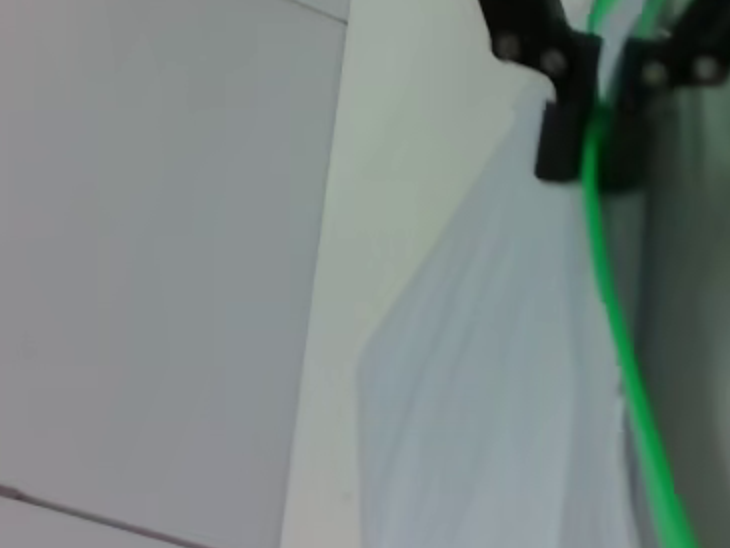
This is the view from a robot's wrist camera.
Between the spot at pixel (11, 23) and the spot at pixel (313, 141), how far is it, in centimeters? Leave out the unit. 18.5
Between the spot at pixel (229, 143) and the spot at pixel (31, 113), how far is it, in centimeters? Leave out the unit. 11.3
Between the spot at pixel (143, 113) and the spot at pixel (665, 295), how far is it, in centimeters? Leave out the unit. 43.3
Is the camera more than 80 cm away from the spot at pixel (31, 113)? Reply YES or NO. NO
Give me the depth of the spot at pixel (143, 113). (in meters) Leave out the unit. 0.677
